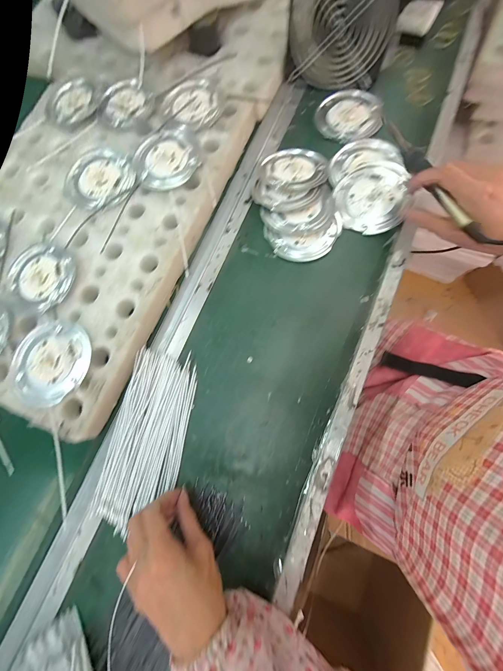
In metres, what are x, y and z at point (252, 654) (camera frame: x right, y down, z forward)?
(0.001, 0.254, 0.195)

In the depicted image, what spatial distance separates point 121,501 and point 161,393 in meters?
0.133

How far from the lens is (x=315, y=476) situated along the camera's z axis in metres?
0.283

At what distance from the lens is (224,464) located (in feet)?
0.982

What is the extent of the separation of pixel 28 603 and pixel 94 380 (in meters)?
0.259

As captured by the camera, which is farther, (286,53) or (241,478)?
(286,53)

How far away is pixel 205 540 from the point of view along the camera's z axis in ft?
0.802

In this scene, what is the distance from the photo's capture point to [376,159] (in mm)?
365

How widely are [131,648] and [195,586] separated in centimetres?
16.4

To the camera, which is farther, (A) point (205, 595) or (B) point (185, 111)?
(B) point (185, 111)

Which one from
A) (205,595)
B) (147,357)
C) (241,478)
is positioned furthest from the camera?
(147,357)

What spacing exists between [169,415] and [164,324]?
0.404 ft

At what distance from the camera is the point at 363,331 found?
0.318m

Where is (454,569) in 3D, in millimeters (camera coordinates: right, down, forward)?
(146, 168, 176)

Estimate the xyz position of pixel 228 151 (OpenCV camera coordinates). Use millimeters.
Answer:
(-35, -282, 374)

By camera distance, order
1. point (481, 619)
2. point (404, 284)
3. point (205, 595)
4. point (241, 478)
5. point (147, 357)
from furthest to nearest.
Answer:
point (404, 284) → point (147, 357) → point (241, 478) → point (205, 595) → point (481, 619)

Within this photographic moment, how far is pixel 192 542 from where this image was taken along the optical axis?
0.235m

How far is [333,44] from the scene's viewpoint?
1.198ft

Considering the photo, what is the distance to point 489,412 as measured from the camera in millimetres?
223

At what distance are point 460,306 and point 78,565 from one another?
1438mm

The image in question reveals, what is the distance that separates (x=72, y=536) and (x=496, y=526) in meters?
0.408

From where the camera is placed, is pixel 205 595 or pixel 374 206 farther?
pixel 374 206

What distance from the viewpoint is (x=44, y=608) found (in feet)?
0.944
